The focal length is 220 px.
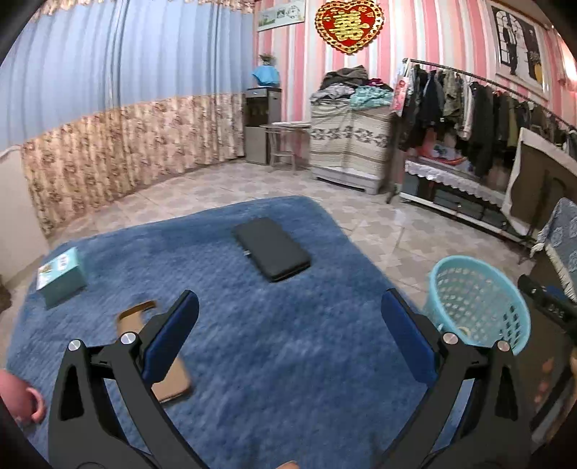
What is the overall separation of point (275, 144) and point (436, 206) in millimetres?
1973

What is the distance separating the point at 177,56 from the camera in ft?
5.483

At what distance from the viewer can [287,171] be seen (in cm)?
254.1

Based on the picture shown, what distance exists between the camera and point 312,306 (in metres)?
0.278

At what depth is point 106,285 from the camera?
0.271 meters

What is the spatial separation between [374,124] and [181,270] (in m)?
1.897

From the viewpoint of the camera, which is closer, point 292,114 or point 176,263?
point 176,263

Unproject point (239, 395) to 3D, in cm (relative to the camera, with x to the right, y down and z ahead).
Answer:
(-4.8, 16.2, 17.0)

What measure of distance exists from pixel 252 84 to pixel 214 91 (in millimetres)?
610

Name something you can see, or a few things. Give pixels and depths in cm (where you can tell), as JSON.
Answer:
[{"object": "black case", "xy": [272, 249], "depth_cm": 36.5}, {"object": "red heart ornament", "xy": [345, 26]}, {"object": "small teal box", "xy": [61, 276]}]

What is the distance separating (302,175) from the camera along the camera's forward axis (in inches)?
94.70

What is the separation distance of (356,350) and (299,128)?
2.559 metres

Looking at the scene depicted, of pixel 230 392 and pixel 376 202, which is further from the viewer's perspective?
pixel 376 202

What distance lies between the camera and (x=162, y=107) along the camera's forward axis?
187.5 cm

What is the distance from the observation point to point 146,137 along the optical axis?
188.6 centimetres

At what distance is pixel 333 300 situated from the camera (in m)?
0.287

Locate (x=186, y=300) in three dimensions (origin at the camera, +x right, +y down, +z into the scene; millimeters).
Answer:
(-47, 33, 92)
